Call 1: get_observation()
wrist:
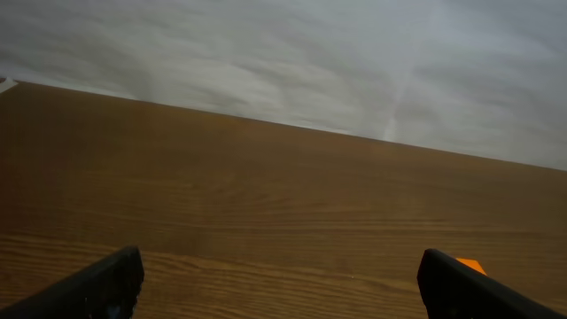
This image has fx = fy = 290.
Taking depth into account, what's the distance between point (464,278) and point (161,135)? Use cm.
52.4 centimetres
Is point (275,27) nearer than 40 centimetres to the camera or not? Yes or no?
No
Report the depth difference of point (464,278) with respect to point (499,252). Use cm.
-31.8 centimetres
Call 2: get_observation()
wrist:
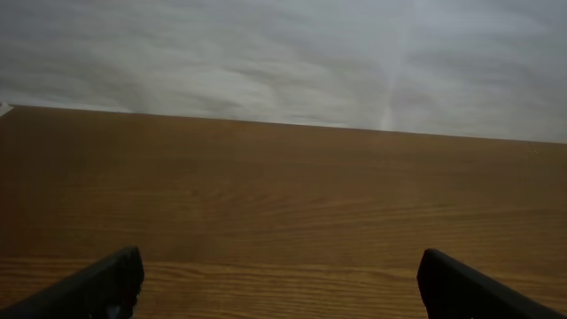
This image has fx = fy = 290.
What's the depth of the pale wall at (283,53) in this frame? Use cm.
57.6 centimetres
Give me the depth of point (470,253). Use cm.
34.9 centimetres
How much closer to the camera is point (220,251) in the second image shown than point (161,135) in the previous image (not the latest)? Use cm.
19.6 centimetres
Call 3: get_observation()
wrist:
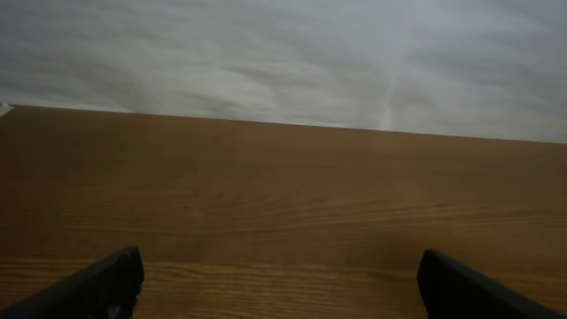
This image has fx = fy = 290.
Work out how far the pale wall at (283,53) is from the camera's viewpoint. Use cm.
57.6 centimetres
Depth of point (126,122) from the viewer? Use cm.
59.7 centimetres
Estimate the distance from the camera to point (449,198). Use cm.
44.9 centimetres
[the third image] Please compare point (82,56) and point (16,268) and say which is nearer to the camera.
Point (16,268)
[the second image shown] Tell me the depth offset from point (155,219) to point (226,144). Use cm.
17.9 centimetres
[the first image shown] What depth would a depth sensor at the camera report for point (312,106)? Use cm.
63.0 centimetres
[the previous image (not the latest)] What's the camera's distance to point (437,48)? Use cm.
57.1 centimetres
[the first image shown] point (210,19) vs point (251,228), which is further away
Point (210,19)
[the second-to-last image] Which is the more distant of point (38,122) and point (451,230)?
Point (38,122)
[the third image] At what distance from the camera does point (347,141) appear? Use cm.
60.1 centimetres
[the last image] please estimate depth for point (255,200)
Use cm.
40.9 centimetres
